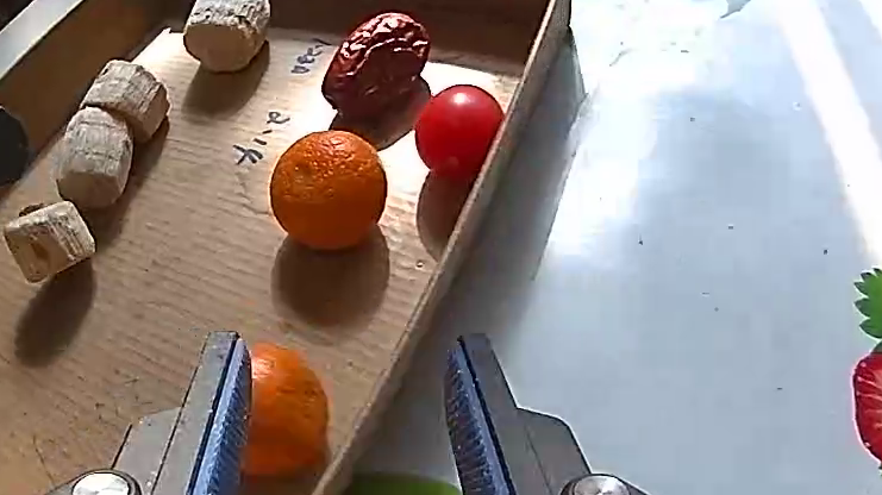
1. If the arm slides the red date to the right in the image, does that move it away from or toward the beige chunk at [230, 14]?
Away from.
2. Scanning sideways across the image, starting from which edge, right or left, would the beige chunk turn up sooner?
Left.
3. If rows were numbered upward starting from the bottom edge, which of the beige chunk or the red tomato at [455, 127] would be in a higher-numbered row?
The beige chunk.
